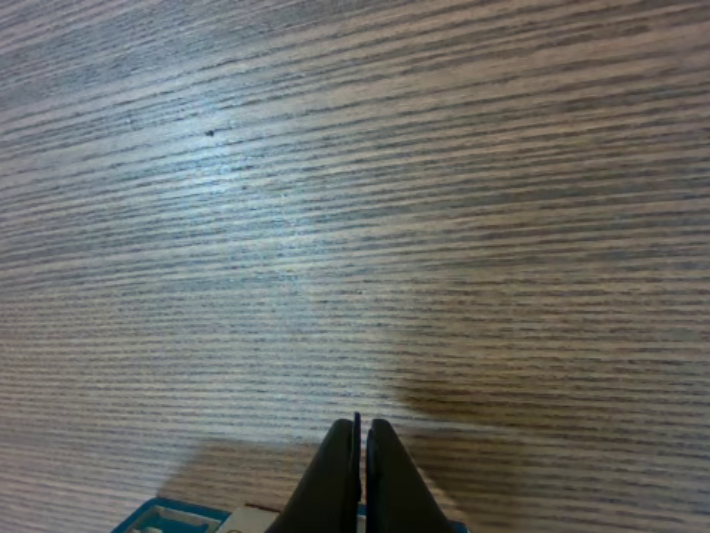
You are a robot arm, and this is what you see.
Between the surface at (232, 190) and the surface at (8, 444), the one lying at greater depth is the surface at (8, 444).
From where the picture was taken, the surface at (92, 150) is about 124 millimetres away.
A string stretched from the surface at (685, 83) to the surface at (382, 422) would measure 78 millimetres.
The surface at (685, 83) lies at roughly 78 millimetres from the camera.
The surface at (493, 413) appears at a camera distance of 100 millimetres.
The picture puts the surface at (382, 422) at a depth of 88 millimetres.
